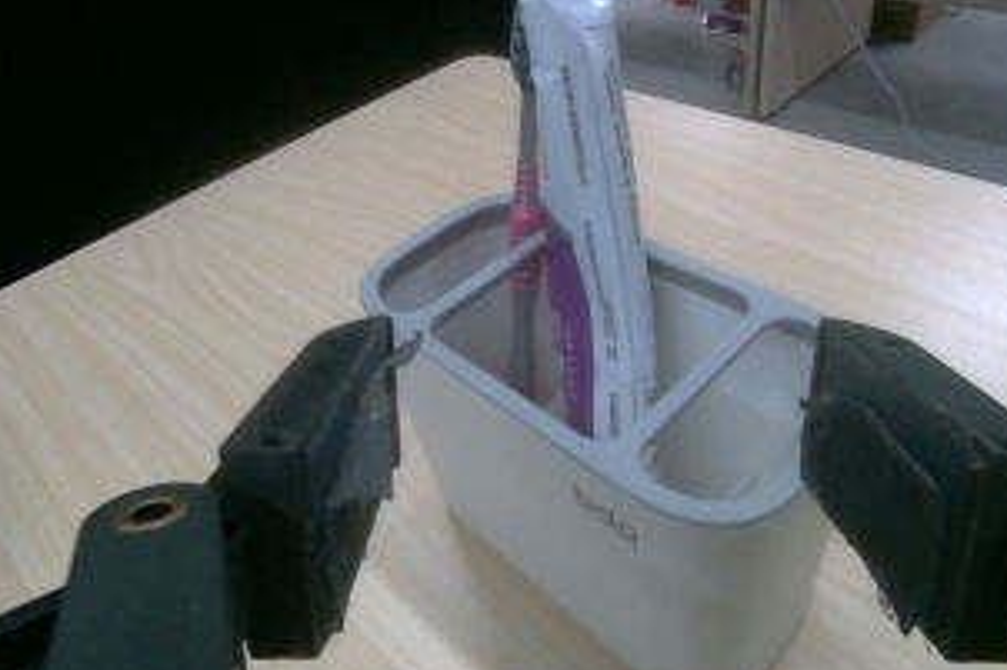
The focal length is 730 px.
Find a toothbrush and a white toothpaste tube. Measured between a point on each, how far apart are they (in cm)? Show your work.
Toothbrush: at (525, 225), depth ≈ 24.7 cm
White toothpaste tube: at (598, 275), depth ≈ 21.9 cm
Difference in the image plane ≈ 2.9 cm
Depth difference = 24.7 - 21.9 = 2.8 cm
Distance = sqrt(difference in the image plane^2 + depth difference^2) = sqrt(2.9^2 + 2.8^2) = 4.0 cm
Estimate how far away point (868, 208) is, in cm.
41.9
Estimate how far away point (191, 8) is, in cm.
56.3
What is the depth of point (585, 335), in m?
0.23
